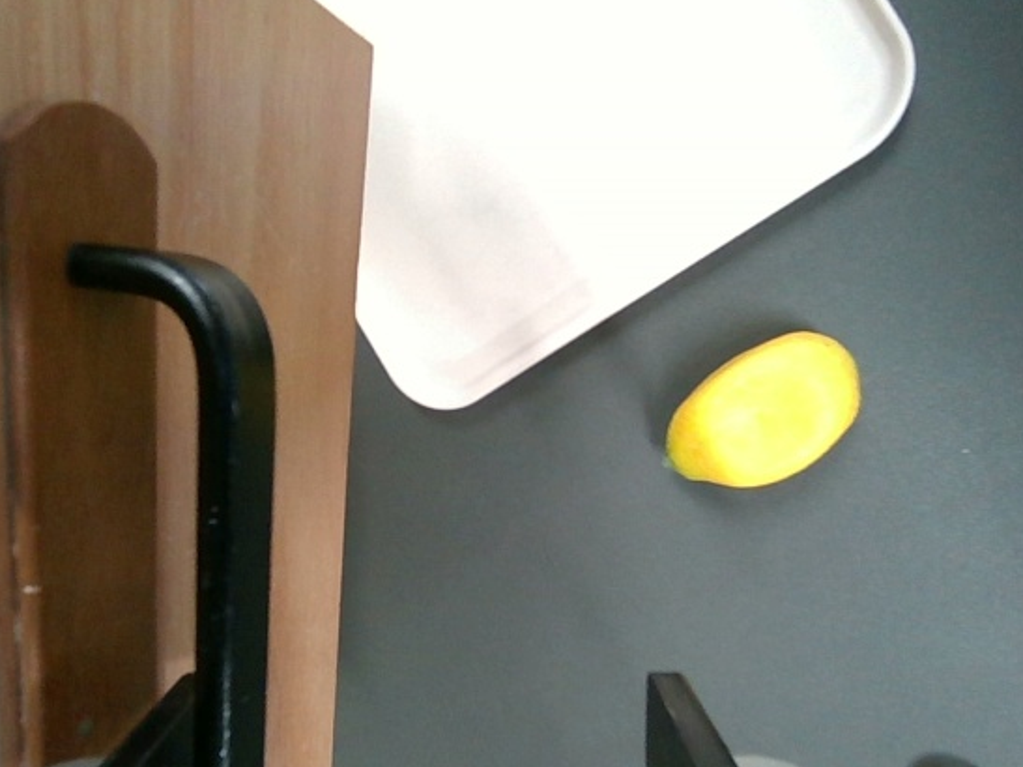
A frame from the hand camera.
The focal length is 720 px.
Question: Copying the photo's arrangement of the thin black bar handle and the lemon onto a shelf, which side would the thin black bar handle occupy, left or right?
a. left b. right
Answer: a. left

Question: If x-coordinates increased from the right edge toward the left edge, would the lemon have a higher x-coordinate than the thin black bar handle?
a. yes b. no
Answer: b. no

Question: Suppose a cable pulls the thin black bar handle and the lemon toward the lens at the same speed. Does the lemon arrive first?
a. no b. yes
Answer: a. no

